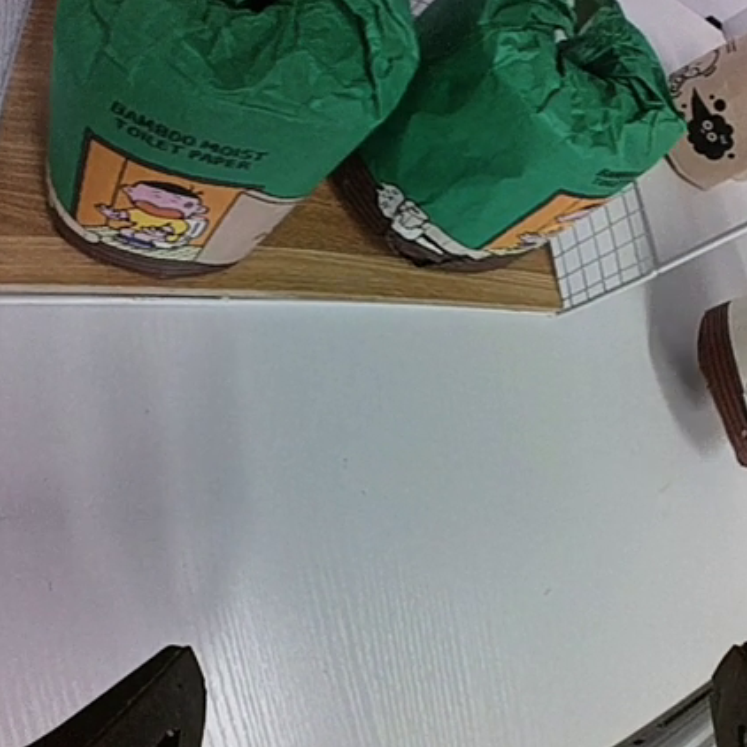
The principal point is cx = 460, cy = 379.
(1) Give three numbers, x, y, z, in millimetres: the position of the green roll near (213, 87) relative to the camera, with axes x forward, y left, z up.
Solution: [117, 56, 66]
